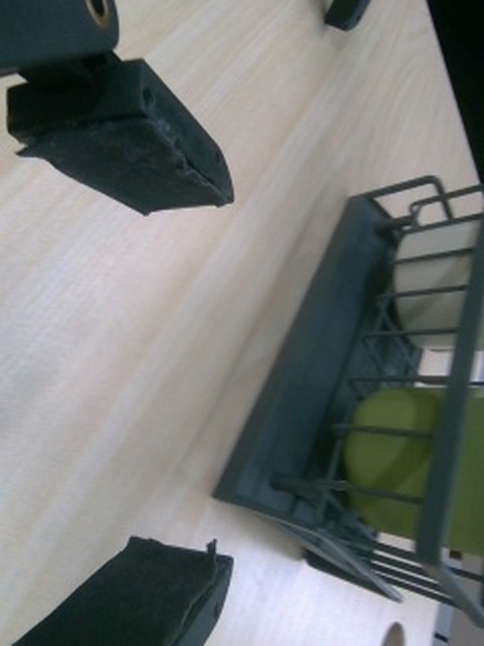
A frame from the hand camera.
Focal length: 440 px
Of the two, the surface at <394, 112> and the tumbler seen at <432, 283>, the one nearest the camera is the tumbler seen at <432, 283>.
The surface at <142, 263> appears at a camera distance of 187 millimetres.
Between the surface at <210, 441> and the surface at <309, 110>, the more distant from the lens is the surface at <309, 110>.
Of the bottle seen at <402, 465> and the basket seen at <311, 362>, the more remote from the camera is the basket.
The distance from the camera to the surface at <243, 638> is 216 millimetres.
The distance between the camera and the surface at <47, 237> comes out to 159 millimetres.
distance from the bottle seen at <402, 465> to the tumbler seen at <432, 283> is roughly 105 millimetres
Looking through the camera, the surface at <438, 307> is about 236 millimetres away.
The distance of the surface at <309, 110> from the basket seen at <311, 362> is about 170 millimetres.
